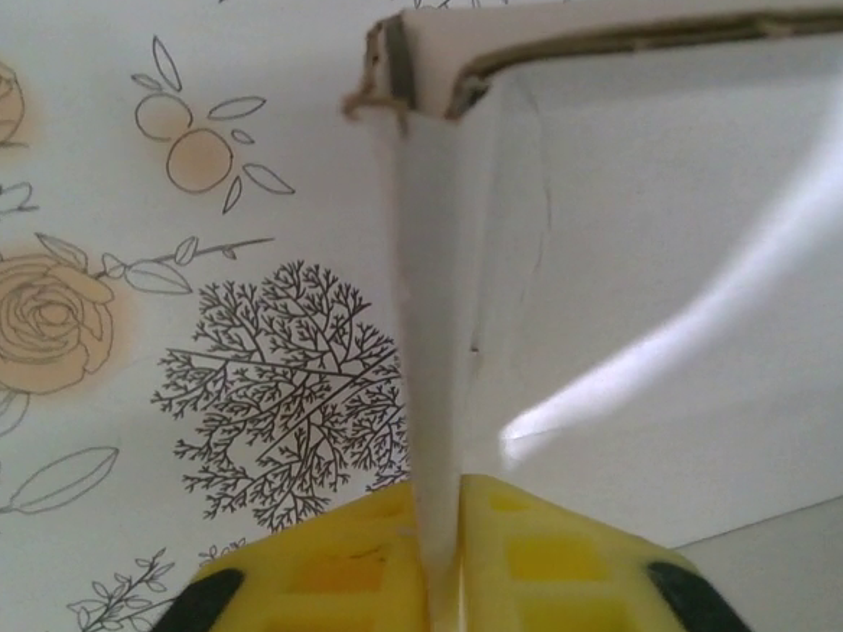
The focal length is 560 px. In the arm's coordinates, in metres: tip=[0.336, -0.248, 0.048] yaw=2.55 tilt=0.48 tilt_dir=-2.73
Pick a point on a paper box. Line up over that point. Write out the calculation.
Paper box: pixel (640, 186)
Going straight down, the gripper lands at: (408, 452)
Gap right in the image ~ 0.048 m
Gap up in the image ~ 0.056 m
Image right, in the arm's axes = (cos(yaw), sin(yaw)) = (cos(2.55), sin(2.55)) = (-0.830, 0.558)
Image up, in the arm's axes = (-sin(yaw), cos(yaw)) = (-0.558, -0.830)
Move = gap right * image right + gap up * image up = 0.048 * (-0.830, 0.558) + 0.056 * (-0.558, -0.830) = (-0.071, -0.020) m
New position = tip + move = (0.336, -0.248) + (-0.071, -0.020) = (0.265, -0.268) m
Length of the move = sqrt((-0.071)**2 + (-0.020)**2) = 0.074 m
Already lined up (within 0.02 m)? 0.074 >= 0.02, so no
